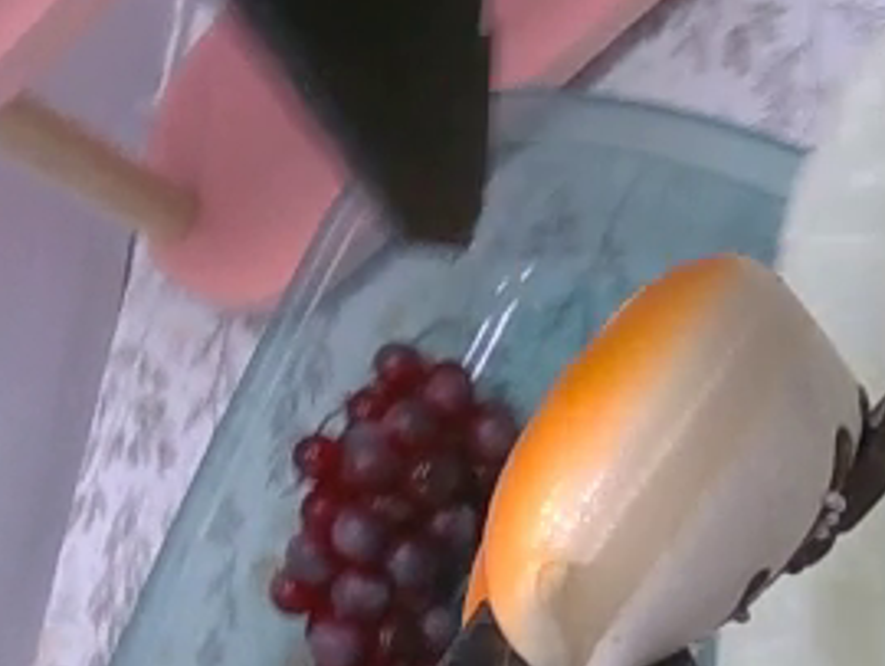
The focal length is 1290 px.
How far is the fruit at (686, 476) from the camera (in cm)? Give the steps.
Real size ≈ 4.0 cm
Opposite edges: (529, 664), (814, 326)
Size in the image = √((814 − 529)² + (664 − 326)²) = 442 px
Distance = focal length × real size ÷ size in the image = 1290 × 4.0 ÷ 442 = 11.7 cm
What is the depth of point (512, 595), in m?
0.116
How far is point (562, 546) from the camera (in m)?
0.111
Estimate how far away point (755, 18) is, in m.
0.520
